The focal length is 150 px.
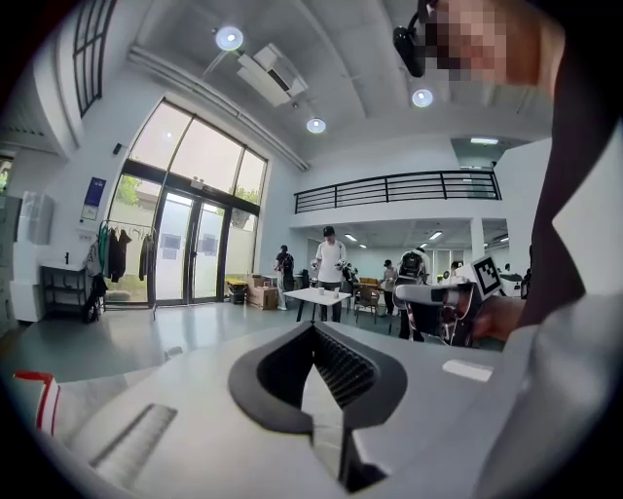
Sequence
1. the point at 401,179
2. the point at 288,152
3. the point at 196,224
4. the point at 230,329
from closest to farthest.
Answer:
the point at 230,329 → the point at 196,224 → the point at 401,179 → the point at 288,152

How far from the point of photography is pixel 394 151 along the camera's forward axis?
3.45 m

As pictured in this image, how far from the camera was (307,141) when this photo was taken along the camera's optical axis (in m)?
5.02

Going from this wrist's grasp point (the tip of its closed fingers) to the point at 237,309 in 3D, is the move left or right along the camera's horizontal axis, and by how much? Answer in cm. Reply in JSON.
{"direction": "left", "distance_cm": 165.6}

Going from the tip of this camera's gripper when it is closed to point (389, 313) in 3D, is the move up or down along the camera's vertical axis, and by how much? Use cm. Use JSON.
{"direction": "down", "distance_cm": 144.5}

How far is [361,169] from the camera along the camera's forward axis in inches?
156.00

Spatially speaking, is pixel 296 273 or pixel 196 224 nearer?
pixel 196 224

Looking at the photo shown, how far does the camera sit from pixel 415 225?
3.81 m

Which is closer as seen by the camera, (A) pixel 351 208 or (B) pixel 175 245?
(B) pixel 175 245

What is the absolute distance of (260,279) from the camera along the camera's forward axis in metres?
3.56

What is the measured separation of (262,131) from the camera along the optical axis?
3.39 m

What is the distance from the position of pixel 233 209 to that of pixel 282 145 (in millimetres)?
2502

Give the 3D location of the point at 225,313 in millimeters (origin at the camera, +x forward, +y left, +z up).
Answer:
(2611, 1739, -1314)

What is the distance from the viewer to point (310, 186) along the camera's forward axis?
4947 mm

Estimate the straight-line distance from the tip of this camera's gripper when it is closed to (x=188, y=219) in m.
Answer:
3.67

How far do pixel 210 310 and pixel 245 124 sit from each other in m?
4.64

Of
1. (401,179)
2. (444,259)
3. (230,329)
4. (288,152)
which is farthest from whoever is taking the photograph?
(444,259)

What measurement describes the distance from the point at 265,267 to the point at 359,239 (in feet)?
12.84

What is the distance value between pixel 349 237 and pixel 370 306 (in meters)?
3.05

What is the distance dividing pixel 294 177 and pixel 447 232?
576.0cm

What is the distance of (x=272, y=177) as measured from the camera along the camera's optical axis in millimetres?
4262

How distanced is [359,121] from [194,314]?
6.97 meters

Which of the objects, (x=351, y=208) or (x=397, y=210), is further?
(x=351, y=208)

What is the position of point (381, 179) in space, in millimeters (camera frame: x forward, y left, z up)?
(3618, -1941, 1911)

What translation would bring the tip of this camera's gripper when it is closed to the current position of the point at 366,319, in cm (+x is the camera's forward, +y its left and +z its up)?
(280.1, -120.4, -147.8)

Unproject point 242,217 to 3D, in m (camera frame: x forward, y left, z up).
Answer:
(3.808, 1.876, 0.861)

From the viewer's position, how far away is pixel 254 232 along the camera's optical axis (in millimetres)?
4151
